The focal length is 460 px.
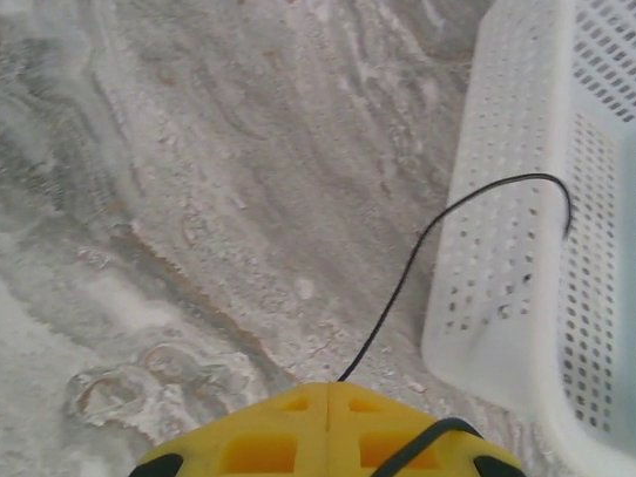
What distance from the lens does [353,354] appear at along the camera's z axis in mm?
234

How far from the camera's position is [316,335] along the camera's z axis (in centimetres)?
22.6

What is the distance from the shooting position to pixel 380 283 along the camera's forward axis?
25.3 centimetres

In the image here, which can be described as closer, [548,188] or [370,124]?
[548,188]

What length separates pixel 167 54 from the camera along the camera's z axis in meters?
0.221

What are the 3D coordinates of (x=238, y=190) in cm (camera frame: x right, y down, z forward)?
(-3.8, -2.3, 22.3)

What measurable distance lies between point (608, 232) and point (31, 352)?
0.402 m

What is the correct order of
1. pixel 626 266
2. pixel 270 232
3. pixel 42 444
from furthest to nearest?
1. pixel 626 266
2. pixel 270 232
3. pixel 42 444

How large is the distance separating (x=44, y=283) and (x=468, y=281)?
0.595ft

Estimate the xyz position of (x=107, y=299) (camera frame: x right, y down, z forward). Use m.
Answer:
(-0.084, 0.024, 0.183)

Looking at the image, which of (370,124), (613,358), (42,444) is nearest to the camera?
(42,444)

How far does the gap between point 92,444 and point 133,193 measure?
10.0cm

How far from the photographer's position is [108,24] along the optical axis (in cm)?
21.0

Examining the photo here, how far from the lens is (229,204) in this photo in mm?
219

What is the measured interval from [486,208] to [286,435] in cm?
18.7

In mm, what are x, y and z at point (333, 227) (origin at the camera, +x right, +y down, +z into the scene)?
(8, -6, 246)

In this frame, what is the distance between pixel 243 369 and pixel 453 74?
253 mm

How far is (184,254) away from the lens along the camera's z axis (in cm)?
20.3

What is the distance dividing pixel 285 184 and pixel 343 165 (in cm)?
4.0

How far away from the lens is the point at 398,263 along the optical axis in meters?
0.262

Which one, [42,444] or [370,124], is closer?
[42,444]

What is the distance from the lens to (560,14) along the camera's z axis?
8.17 inches

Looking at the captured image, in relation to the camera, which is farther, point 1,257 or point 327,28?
point 327,28
